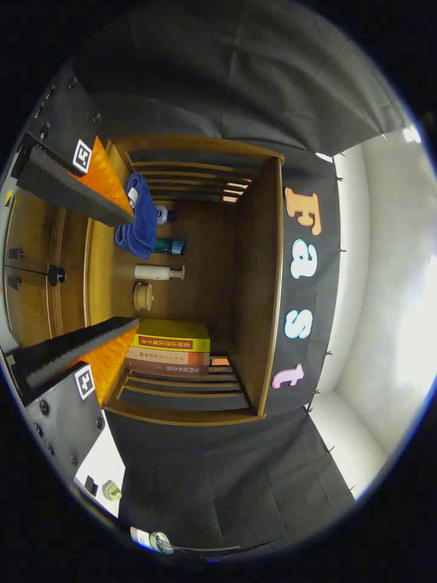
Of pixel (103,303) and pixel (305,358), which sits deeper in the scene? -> Pixel (305,358)
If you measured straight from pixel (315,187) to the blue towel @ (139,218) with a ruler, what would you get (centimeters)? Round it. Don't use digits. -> One hundred thirty-four centimetres
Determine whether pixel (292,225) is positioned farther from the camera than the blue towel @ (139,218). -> Yep
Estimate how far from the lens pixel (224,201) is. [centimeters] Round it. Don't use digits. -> Seventy-three centimetres
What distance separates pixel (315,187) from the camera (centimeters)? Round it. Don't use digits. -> One hundred eleven centimetres
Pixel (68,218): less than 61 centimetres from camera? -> Yep
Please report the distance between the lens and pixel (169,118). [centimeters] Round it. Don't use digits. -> Eighty-one centimetres
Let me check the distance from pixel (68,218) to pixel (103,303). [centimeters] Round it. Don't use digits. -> Twenty-two centimetres
